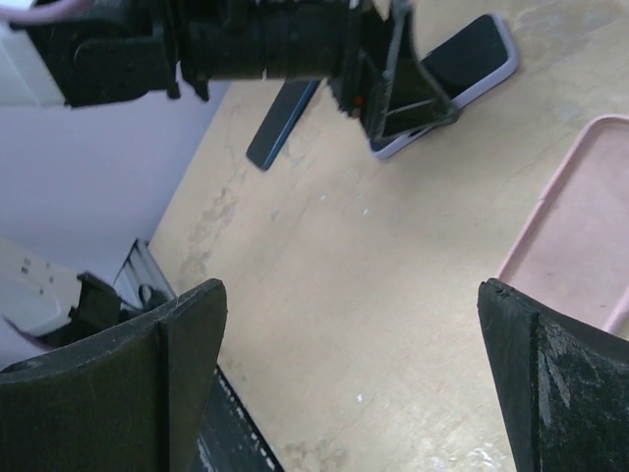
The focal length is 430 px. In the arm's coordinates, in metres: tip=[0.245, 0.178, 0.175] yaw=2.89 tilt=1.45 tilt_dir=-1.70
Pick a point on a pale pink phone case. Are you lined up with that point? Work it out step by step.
Pale pink phone case: pixel (604, 226)
Where the gripper would land if lowered straight down: (540, 365)
Offset right in the picture ≈ 0.056 m
Offset up in the picture ≈ 0.073 m
Picture right, in the arm's axes = (cos(yaw), sin(yaw)) = (cos(2.89), sin(2.89)) = (-0.969, 0.249)
Picture up, in the arm's axes = (-sin(yaw), cos(yaw)) = (-0.249, -0.969)
Move = offset right · picture right + offset up · picture up = 0.056 · (-0.969, 0.249) + 0.073 · (-0.249, -0.969) = (-0.072, -0.057) m
Target = tip + move = (0.245, 0.178) + (-0.072, -0.057) = (0.173, 0.121) m
Distance to move = √((-0.072)² + (-0.057)²) = 0.092 m
Lined up (within 0.02 m)? 0.092 ≥ 0.02, so no
